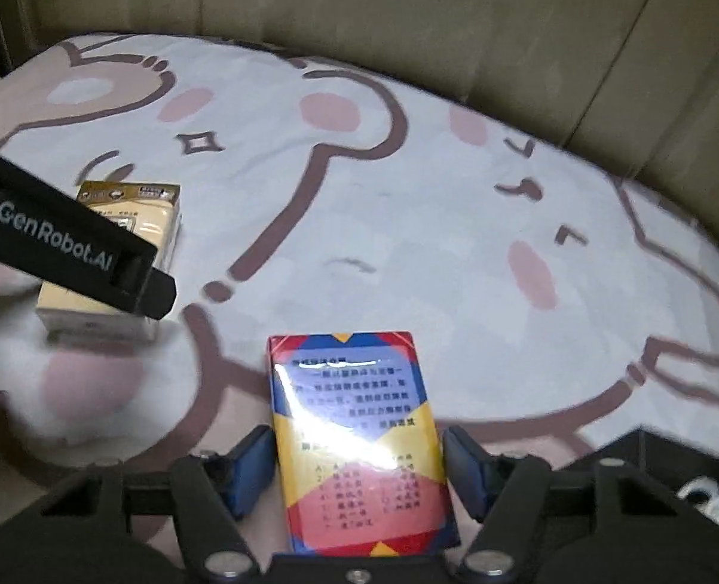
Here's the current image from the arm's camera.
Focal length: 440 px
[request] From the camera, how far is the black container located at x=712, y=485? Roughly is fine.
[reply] Approx. 11 centimetres
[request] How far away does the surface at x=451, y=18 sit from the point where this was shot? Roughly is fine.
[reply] Approx. 29 centimetres
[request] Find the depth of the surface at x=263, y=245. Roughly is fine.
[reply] Approx. 22 centimetres
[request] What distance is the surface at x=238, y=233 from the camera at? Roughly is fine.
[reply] Approx. 22 centimetres
